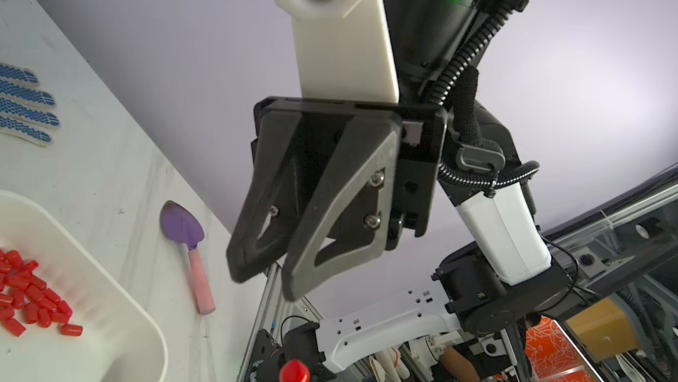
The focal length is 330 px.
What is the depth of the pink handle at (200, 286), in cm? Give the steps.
Real span ≈ 10.5 cm
Opposite edges: (190, 250), (208, 313)
Span in the image = √((208 − 190)² + (313 − 250)²) = 66 px
Depth = focal length × real span / span in the image = 330 × 10.5 / 66 = 52.5 cm
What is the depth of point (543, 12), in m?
0.544
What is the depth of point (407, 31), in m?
0.198
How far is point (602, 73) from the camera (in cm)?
57.1
